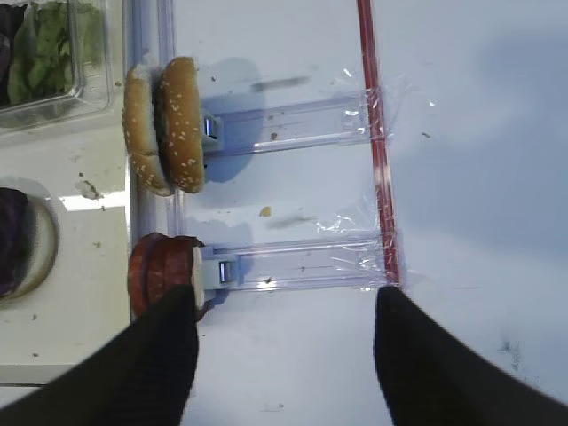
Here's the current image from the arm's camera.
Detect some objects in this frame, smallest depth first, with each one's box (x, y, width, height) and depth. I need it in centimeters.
- sesame burger bun: [122, 65, 51, 132]; 26.1 cm
- sesame burger bun: [161, 57, 44, 136]; 26.7 cm
- brown burger patty: [128, 233, 39, 83]; 28.4 cm
- brown burger patty: [164, 236, 40, 53]; 28.6 cm
- clear plastic container: [125, 0, 271, 290]; 33.3 cm
- purple vegetable slice: [0, 188, 28, 108]; 34.4 cm
- sesame burger bun: [3, 196, 55, 104]; 35.5 cm
- green lettuce: [7, 1, 95, 104]; 36.4 cm
- clear plastic container: [0, 0, 113, 136]; 37.1 cm

